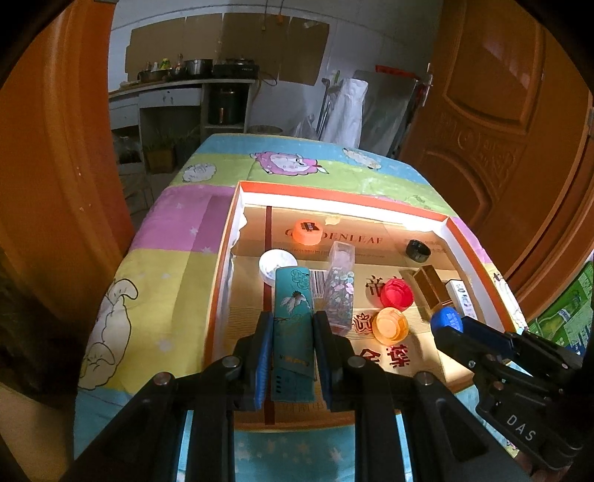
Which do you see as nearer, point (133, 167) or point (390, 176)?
point (390, 176)

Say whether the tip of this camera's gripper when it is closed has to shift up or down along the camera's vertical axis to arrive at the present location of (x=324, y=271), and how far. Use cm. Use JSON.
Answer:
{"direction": "up", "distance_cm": 2.3}

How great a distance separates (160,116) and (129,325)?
1800 millimetres

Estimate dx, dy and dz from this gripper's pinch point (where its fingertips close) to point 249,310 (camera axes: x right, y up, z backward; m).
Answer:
(-0.033, -0.004, -0.035)

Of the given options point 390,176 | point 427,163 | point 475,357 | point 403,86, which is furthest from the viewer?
point 403,86

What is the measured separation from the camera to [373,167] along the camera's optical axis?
1.486 feet

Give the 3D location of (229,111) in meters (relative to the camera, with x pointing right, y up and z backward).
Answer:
(-0.459, 1.057, -1.330)

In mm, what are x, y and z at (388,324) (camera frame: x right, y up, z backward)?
(75, -53, -168)

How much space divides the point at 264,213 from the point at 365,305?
147 mm

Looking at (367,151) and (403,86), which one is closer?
(403,86)

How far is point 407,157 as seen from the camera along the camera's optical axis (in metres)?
0.97

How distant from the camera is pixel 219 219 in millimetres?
235

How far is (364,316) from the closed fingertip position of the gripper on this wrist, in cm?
7.7

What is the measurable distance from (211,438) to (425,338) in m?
0.19

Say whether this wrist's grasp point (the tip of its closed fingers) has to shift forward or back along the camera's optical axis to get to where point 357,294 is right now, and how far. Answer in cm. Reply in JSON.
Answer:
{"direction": "forward", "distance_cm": 6.0}

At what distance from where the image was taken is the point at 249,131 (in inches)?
61.79

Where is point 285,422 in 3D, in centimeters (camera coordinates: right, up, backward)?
(-0.5, -10.2, -11.5)

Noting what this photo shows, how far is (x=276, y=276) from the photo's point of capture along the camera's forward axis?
0.14 m

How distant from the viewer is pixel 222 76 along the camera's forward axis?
1.08 metres

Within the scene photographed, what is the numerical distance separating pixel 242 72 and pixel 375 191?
4.591 feet

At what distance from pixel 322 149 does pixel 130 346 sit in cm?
49.2

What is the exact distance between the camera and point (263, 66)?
1.39m

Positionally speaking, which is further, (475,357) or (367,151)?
(367,151)

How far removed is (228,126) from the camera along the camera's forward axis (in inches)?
54.87

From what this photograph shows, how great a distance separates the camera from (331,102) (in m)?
1.31

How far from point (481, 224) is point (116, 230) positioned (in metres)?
0.86

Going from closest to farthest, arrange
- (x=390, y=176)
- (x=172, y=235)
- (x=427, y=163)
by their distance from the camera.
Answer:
(x=172, y=235)
(x=390, y=176)
(x=427, y=163)
